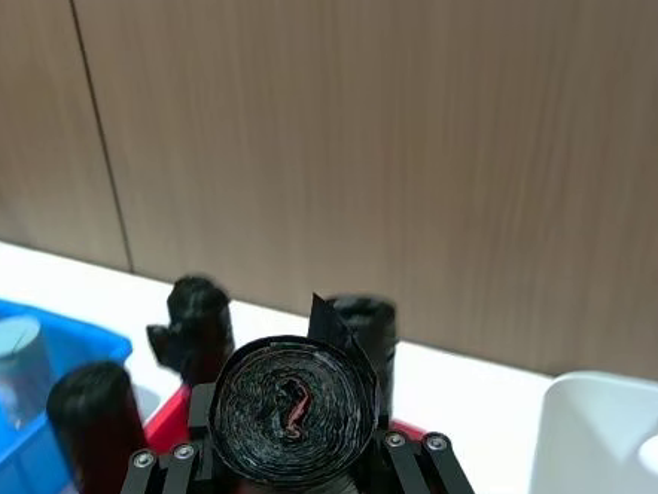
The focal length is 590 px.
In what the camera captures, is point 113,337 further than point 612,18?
Yes

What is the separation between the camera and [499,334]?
0.53m

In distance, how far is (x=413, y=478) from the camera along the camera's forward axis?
0.454ft

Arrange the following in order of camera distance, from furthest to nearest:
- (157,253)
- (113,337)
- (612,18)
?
(157,253), (113,337), (612,18)

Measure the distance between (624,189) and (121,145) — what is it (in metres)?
0.46

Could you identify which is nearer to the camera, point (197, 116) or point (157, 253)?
point (197, 116)

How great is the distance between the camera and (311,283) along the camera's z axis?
0.58m

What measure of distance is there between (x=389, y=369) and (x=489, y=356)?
0.24m

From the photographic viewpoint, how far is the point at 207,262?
2.041 feet

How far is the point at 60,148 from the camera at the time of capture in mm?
625

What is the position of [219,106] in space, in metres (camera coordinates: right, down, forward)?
(-0.099, -0.127, 0.518)

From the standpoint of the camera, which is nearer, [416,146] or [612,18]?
[612,18]

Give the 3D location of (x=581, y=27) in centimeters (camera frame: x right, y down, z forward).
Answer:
(15.8, -13.8, 37.6)

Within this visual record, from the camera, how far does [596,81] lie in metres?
0.39

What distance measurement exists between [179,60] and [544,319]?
0.38 meters

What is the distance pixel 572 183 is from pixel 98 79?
0.44 meters

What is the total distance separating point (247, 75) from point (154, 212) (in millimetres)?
204

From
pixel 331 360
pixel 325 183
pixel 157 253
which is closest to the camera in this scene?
pixel 331 360

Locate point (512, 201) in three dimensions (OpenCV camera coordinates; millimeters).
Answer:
(138, -35, 456)

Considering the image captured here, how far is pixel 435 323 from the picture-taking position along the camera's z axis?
547mm

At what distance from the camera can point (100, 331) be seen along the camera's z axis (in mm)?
467

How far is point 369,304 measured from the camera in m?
0.33
